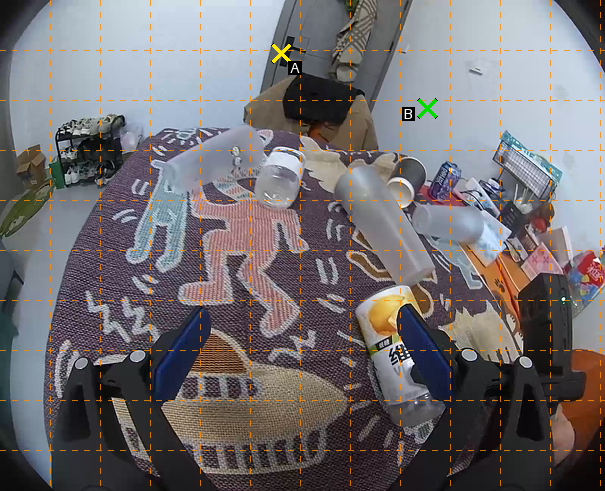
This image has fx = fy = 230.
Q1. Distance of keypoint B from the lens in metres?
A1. 1.088 meters

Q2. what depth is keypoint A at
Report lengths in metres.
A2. 1.194 meters

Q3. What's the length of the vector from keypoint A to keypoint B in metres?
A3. 1.029 meters

